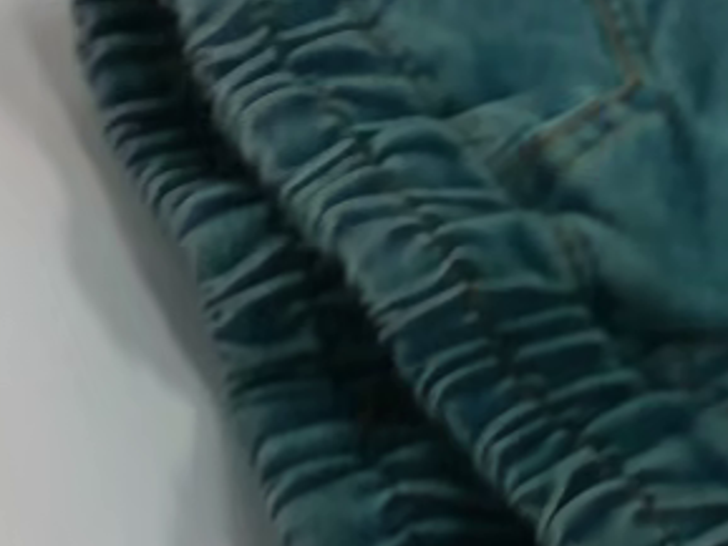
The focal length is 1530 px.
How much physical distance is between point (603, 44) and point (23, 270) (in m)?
0.116

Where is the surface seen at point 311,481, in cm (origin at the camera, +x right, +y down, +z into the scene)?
(-0.8, 3.1, 23.1)

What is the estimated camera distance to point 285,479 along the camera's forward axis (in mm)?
231

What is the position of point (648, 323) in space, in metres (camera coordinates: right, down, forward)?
(0.048, 0.008, 0.256)

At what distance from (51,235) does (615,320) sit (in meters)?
0.094

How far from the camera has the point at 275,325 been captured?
9.62 inches

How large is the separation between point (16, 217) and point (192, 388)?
4.1 cm

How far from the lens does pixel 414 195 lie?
24.3 centimetres

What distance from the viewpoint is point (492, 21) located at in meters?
0.287

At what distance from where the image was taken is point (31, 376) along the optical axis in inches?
9.49

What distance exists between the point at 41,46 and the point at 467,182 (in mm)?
83

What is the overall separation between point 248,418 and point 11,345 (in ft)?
0.125

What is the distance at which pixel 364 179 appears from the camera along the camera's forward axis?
243 millimetres

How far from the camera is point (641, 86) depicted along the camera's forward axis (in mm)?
287

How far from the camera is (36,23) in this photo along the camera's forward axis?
0.285m

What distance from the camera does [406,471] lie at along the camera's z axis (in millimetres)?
231

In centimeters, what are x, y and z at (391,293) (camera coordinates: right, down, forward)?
(0.4, 0.3, 23.3)
